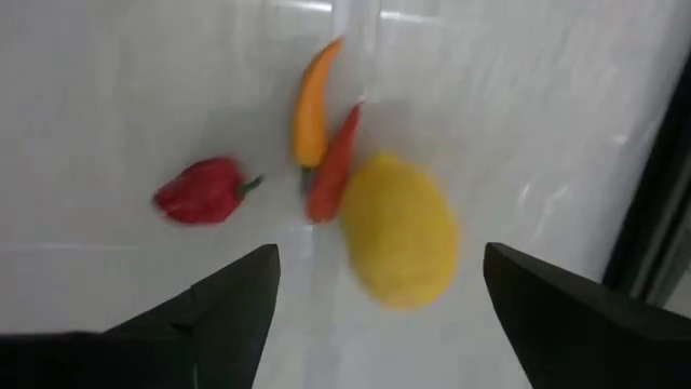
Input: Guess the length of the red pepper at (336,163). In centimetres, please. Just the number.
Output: 5.8
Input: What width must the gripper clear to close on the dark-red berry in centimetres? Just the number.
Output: 3.7
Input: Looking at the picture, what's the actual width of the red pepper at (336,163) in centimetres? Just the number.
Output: 1.3
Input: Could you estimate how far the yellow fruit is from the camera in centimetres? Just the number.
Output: 14.4
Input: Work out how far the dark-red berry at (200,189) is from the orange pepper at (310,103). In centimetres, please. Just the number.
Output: 6.0
